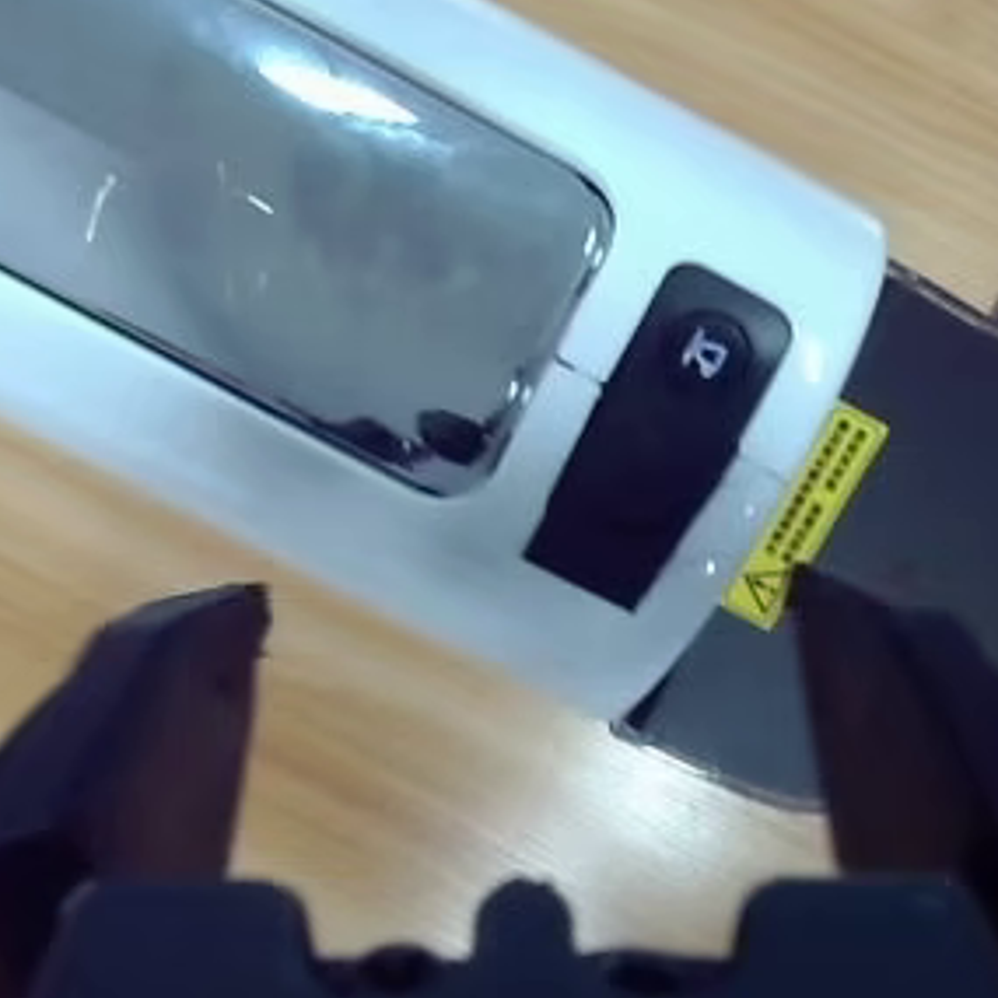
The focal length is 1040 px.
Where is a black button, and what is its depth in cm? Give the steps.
Pixel: (709, 351)
Opposite edges: (704, 311), (715, 398)
Apparent size = √((715 - 704)² + (398 - 311)²) = 88 px
Physical size ≈ 1.2 cm
Depth = focal length × physical size / apparent size = 1040 × 1.2 / 88 = 14.2 cm
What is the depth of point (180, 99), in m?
0.142
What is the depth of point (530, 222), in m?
0.144
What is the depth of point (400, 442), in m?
0.151
